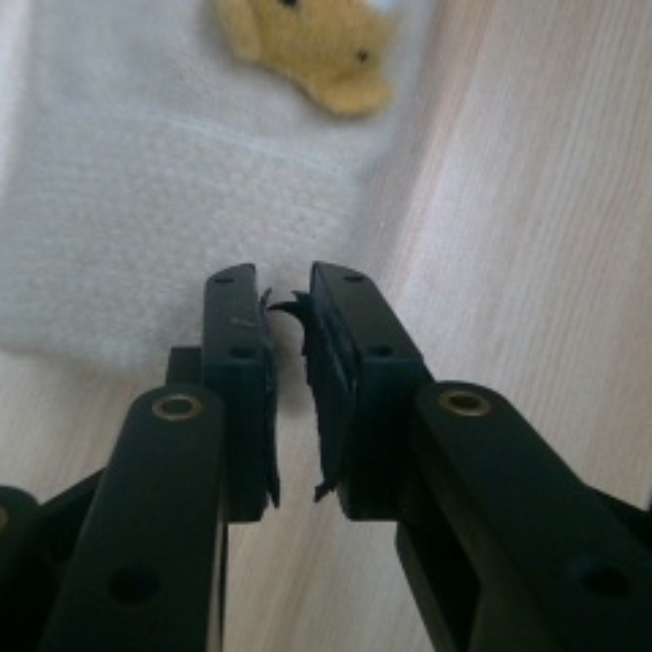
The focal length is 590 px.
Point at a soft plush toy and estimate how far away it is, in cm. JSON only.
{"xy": [319, 39], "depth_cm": 13.7}
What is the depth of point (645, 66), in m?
0.170
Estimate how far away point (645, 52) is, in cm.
17.1
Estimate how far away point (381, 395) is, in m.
0.082
